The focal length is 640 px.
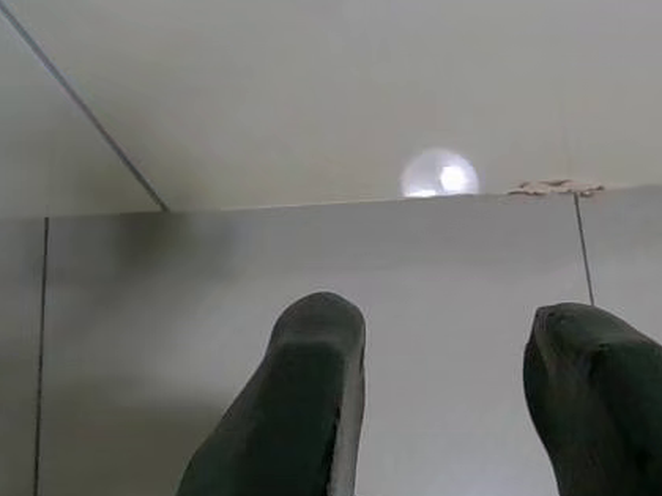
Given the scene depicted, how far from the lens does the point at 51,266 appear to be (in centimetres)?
69.6

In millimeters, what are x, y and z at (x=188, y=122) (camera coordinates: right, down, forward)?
(-98, -87, 454)

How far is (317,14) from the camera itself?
0.340 metres

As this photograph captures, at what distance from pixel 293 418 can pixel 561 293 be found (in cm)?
65.0

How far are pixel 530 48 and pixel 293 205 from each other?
0.317 m

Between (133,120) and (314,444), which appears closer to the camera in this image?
(314,444)

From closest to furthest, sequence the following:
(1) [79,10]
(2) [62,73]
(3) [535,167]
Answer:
1. (1) [79,10]
2. (2) [62,73]
3. (3) [535,167]

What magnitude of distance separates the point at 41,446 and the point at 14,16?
466 millimetres

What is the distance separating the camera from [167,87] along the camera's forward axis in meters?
0.409

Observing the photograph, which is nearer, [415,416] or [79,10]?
[79,10]

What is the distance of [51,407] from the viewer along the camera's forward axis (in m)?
0.666

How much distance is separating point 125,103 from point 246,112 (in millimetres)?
77

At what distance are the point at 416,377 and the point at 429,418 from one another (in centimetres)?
4.4

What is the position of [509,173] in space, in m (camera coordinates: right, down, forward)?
(0.170, -0.070, 0.588)

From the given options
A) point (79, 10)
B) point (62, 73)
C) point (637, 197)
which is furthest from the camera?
point (637, 197)

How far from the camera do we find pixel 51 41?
0.361 meters

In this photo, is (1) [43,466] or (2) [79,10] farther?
(1) [43,466]

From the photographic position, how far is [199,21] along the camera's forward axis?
1.127 feet

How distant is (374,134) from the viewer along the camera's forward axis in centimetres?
48.6

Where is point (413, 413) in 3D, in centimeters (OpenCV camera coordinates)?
(8.6, 17.2, 64.2)

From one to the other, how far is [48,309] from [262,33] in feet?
1.508

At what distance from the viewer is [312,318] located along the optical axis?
0.283 ft

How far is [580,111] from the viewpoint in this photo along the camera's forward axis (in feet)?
1.518
